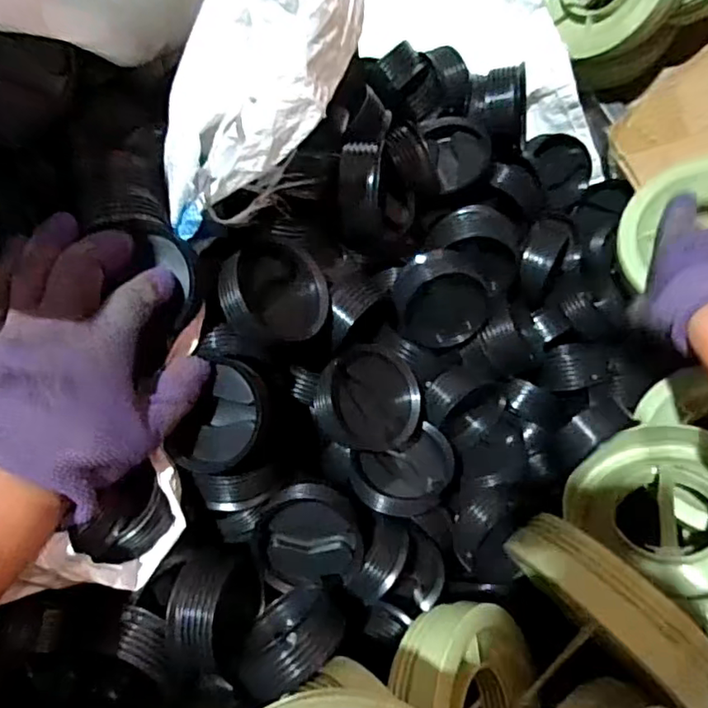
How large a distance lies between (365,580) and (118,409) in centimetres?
19.6

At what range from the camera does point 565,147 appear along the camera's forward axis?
54.4 centimetres

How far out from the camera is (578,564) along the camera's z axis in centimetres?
32.3

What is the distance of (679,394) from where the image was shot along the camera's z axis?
481 mm

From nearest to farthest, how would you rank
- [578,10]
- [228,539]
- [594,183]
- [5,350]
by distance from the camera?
[5,350], [228,539], [578,10], [594,183]

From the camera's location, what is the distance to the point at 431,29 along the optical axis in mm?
533

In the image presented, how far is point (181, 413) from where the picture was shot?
326 millimetres

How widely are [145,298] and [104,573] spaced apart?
152mm

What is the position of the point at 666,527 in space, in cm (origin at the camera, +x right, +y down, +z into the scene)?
(20.7, 11.6, 39.3)

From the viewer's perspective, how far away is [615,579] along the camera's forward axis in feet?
1.02

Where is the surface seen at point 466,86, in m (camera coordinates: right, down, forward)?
(0.091, -0.219, 0.488)

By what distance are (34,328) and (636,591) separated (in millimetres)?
337

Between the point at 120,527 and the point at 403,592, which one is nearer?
the point at 120,527

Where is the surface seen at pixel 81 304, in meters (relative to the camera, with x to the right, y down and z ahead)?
(-0.137, -0.025, 0.286)

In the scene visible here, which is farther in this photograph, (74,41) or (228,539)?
(228,539)

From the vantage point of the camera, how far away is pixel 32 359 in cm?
28.2

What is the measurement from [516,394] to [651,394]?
10.6 centimetres

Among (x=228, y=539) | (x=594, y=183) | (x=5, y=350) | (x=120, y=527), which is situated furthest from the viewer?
(x=594, y=183)

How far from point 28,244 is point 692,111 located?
0.54 m

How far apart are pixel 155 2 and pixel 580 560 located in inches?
16.01

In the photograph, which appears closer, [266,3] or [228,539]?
[266,3]

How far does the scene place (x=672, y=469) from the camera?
41.4 cm

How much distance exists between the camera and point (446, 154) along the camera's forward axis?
0.49 m
